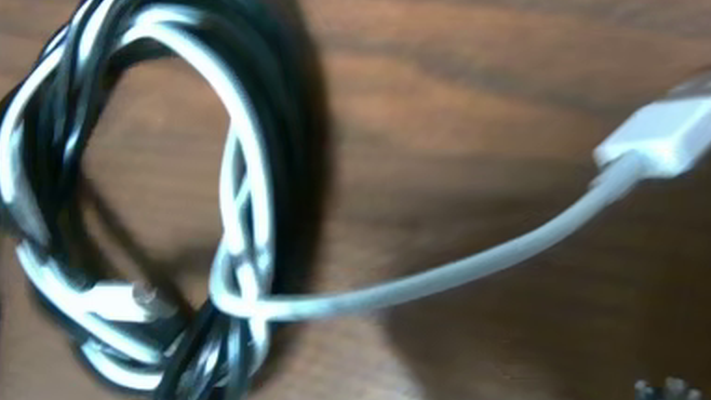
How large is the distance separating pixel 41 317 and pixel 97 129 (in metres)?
0.06

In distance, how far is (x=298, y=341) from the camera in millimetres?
140

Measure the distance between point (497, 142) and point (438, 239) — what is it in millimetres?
23

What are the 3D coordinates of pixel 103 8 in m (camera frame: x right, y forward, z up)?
(-0.066, 0.167, 0.050)

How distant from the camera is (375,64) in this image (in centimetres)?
13.8

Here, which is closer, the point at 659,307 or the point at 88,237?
the point at 659,307

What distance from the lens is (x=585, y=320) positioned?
0.11 m

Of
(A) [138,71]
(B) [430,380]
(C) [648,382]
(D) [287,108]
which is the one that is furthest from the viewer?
(A) [138,71]

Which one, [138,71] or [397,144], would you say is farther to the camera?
[138,71]

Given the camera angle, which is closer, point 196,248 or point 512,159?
point 512,159

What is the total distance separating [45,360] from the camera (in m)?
0.19

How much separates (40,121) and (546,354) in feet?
0.51

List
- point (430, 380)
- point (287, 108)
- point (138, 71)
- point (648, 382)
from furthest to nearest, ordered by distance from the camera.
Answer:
1. point (138, 71)
2. point (287, 108)
3. point (430, 380)
4. point (648, 382)

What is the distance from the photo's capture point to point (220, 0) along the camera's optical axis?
0.15 m

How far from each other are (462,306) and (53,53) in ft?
0.45

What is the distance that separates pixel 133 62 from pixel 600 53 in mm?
132

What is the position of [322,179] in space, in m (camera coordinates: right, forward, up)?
(-0.007, 0.142, 0.004)

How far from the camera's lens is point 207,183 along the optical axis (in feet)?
0.53

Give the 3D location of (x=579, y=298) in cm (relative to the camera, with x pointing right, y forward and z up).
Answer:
(4.1, 10.8, -1.8)

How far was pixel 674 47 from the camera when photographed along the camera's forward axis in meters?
0.10

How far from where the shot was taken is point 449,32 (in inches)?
5.09

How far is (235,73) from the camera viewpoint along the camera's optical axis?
142mm

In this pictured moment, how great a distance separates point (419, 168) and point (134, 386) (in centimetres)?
9.6
